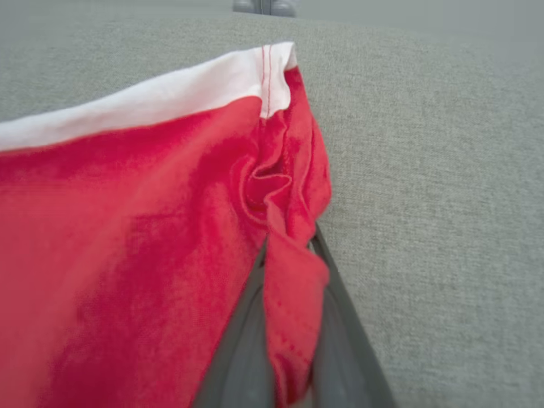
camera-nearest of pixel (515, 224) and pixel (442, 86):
pixel (515, 224)
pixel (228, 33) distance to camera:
20.1 cm
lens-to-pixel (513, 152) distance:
14.0 cm
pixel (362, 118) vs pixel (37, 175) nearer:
pixel (37, 175)
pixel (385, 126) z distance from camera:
14.9 cm
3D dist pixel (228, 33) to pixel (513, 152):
19.7 cm
